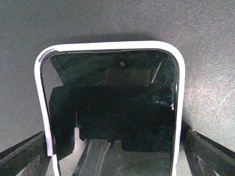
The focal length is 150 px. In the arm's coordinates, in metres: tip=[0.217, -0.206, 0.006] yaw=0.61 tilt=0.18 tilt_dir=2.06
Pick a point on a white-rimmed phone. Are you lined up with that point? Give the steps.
White-rimmed phone: at (110, 106)
Spot straight below the gripper: (118, 138)
Offset right in the image: about -0.004 m
Offset up in the image: about 0.025 m
Image right, in the arm's axes = (cos(yaw), sin(yaw)) = (cos(0.61), sin(0.61)) = (0.820, 0.573)
Image up, in the arm's axes = (-sin(yaw), cos(yaw)) = (-0.573, 0.820)
Move = offset right * image right + offset up * image up = -0.004 * (0.820, 0.573) + 0.025 * (-0.573, 0.820) = (-0.018, 0.018) m
New position = tip + move = (0.217, -0.206) + (-0.018, 0.018) = (0.199, -0.188) m
Distance to move = sqrt((-0.018)^2 + 0.018^2) = 0.025 m
Lined up (within 0.02 m)? 0.025 >= 0.02, so no
